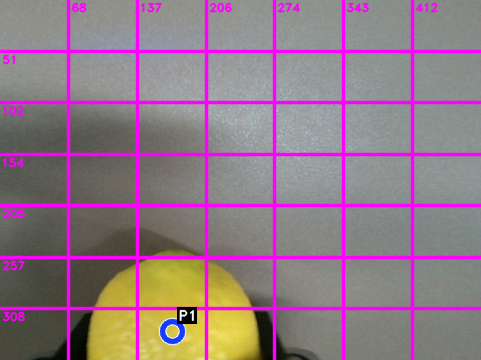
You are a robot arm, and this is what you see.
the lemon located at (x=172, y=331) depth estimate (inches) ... 4.1
